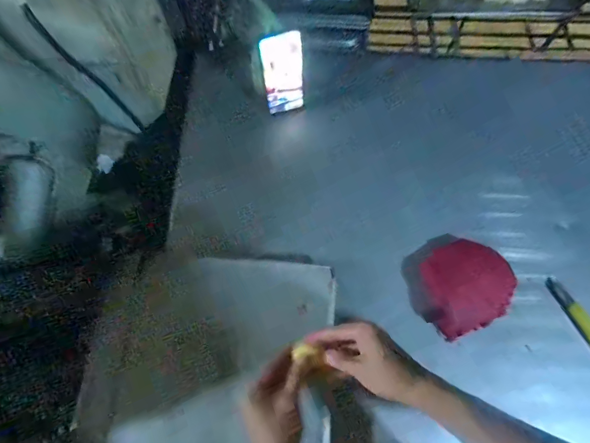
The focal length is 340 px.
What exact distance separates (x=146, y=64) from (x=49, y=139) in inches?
9.51

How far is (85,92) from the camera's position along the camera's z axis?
0.634m

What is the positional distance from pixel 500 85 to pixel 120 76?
80.8 centimetres

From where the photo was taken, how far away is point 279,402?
416 mm

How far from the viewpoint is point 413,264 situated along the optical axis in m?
0.598

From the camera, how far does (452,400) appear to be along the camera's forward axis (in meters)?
0.375

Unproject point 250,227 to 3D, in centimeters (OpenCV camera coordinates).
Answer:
(-9.9, 1.3, 75.7)

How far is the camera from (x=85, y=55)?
2.070 ft

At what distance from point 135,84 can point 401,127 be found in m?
0.599

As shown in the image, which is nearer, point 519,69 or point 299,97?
point 299,97

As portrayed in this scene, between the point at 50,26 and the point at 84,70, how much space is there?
80 millimetres

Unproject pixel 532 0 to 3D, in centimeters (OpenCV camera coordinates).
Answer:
(47.4, -44.0, 66.8)

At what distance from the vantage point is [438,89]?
79.5 centimetres

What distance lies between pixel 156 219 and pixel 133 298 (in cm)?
15.3

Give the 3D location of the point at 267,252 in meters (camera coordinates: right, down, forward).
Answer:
(-0.064, 0.072, 0.775)

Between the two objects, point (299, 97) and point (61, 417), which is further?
point (299, 97)

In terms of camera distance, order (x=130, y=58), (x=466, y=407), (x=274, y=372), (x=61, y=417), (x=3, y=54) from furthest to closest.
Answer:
(x=130, y=58), (x=3, y=54), (x=61, y=417), (x=274, y=372), (x=466, y=407)

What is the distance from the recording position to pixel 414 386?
0.393 meters

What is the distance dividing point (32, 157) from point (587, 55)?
1.317 metres

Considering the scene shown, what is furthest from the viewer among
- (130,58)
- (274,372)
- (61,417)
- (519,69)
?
(519,69)

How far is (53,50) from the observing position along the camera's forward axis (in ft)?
1.977

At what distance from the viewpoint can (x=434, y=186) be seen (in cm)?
77.8
